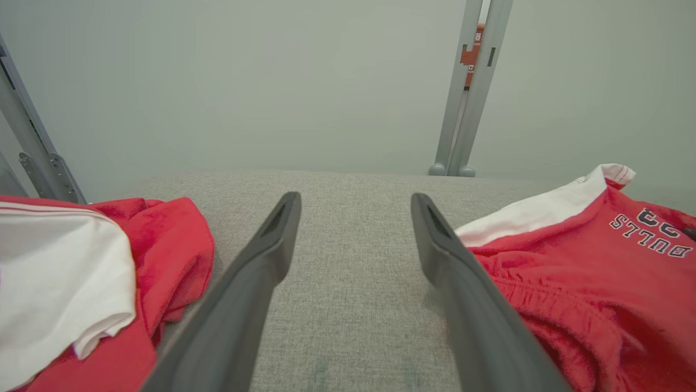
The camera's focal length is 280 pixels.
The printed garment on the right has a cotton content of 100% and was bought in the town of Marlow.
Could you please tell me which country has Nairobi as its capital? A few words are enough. Kenya, in East Africa
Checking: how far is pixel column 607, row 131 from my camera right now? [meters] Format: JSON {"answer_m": 0.583}
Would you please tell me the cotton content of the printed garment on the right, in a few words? 100% cotton
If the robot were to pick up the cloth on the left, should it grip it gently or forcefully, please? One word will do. Gently
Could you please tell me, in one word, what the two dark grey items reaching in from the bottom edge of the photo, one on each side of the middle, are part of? Gripper
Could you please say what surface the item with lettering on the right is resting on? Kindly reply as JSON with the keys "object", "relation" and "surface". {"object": "red and white garment", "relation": "on", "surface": "grey fabric-like surface"}
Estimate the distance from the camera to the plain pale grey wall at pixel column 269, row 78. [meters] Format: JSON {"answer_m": 0.565}
